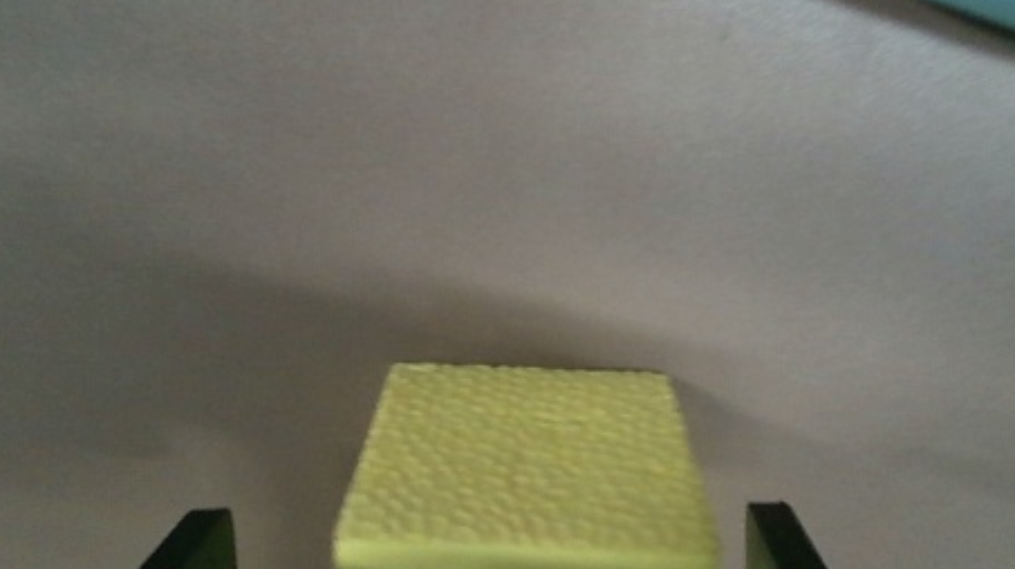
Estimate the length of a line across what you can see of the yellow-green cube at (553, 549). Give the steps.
Physical size ≈ 5.9 cm
Opposite edges: (334, 549), (715, 549)
Size in the image = 715 - 334 = 381 px
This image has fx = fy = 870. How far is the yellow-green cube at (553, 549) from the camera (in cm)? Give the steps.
Depth = focal length · physical size / size in the image = 870 · 5.9 / 381 = 13.5 cm
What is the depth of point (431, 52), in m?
0.169
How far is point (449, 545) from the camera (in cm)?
13.2
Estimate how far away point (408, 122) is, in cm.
17.2
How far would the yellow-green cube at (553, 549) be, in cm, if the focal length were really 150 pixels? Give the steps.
Depth = focal length · physical size / size in the image = 150 · 5.9 / 381 = 2.3 cm
